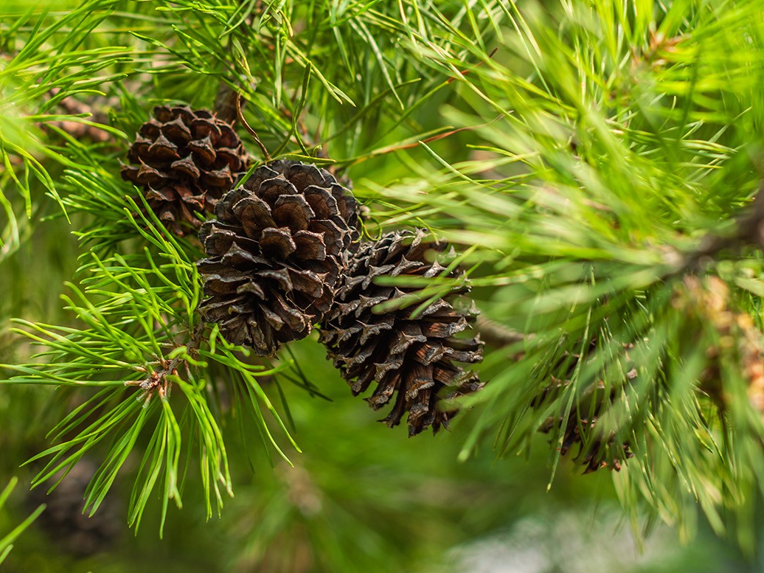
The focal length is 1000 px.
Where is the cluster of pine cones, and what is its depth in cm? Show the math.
Location: (309, 267)
Opposite edges: (139, 133), (473, 391)
Size in pixels = √((473 - 139)² + (391 - 133)²) = 422 px
Physical size ≈ 10.2 cm
Distance = focal length · physical size / size in pixels = 1000 · 10.2 / 422 = 24.2 cm
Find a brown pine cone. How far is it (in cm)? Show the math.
Location: (403, 332)
Opposite edges: (377, 240), (434, 431)
Size in pixels = √((434 - 377)² + (431 - 240)²) = 199 px
Physical size ≈ 4.8 cm
Distance = focal length · physical size / size in pixels = 1000 · 4.8 / 199 = 24.1 cm
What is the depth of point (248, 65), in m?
0.275
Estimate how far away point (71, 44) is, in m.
0.256
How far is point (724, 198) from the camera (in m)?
0.224
